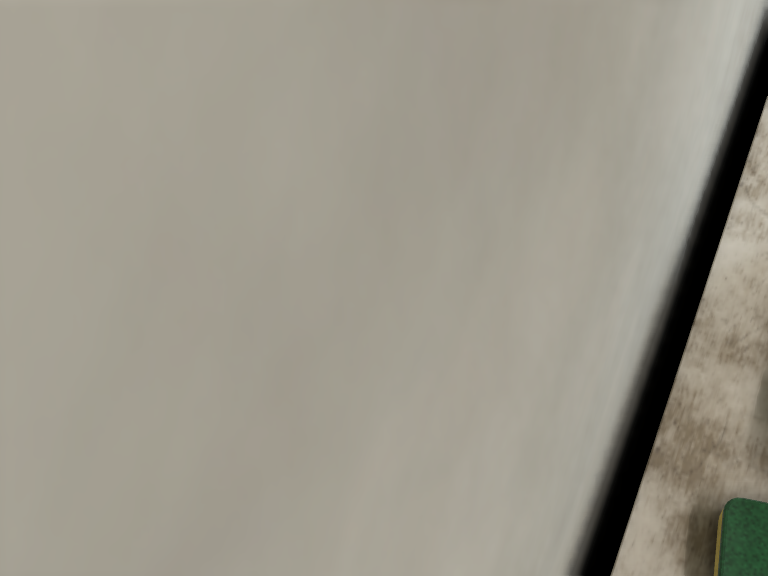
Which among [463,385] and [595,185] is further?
[595,185]

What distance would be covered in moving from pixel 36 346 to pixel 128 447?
0.016 m

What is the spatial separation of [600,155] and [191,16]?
0.162 m

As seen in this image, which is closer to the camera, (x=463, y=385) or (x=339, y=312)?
(x=339, y=312)

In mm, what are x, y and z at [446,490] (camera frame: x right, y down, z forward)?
(14, 45, 159)

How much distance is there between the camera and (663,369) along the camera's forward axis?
57.1cm

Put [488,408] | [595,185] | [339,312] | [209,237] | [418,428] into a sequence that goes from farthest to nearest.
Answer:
1. [595,185]
2. [488,408]
3. [418,428]
4. [339,312]
5. [209,237]

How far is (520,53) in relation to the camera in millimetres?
130

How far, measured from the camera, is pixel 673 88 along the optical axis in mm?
277

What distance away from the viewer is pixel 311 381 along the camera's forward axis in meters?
0.095

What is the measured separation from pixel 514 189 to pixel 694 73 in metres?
0.212

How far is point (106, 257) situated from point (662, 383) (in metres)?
0.601

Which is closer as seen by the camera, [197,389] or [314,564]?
[197,389]

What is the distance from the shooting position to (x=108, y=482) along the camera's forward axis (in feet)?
0.222

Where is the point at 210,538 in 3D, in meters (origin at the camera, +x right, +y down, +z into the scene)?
(-0.020, 0.030, 0.085)

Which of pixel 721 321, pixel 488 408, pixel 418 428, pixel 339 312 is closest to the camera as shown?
pixel 339 312

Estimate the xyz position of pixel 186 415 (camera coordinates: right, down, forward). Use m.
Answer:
(-0.021, 0.013, 0.075)

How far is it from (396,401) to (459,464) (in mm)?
48

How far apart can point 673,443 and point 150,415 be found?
1.257 feet

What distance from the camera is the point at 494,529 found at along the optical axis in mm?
209

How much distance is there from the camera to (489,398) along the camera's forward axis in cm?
17.0

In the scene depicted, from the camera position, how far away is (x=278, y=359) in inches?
3.43

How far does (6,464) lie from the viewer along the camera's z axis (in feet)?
0.188
